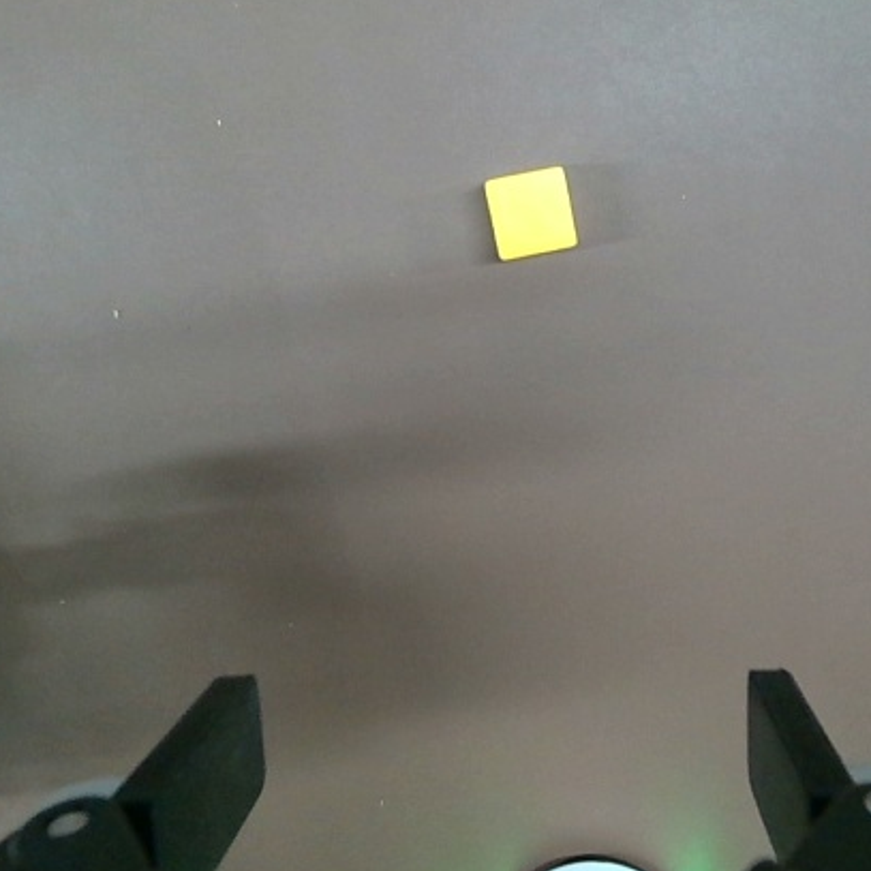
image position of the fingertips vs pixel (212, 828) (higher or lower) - higher
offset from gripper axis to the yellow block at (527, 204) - 0.6 centimeters to the left, 13.0 centimeters up
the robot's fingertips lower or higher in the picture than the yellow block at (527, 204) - lower
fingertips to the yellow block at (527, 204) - 39.2 centimeters
